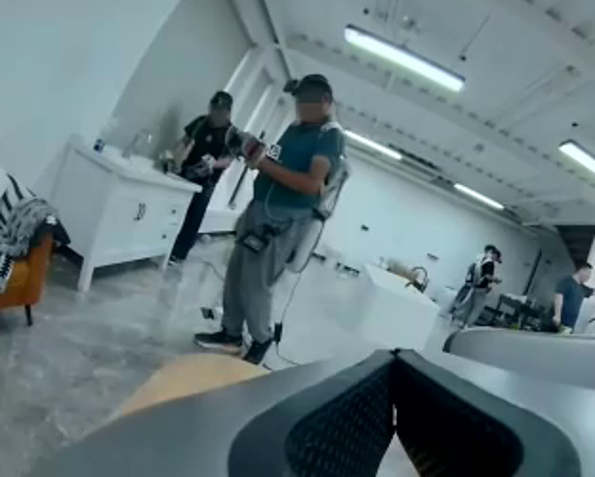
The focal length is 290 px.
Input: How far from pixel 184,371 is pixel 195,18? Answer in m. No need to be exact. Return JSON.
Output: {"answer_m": 2.6}
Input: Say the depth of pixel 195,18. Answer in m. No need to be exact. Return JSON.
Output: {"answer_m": 2.1}
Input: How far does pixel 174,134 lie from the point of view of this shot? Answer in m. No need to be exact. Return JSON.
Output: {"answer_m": 2.8}
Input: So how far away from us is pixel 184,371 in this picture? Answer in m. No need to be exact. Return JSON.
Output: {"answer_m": 0.8}
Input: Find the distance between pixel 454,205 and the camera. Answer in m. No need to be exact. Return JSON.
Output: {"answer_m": 4.2}
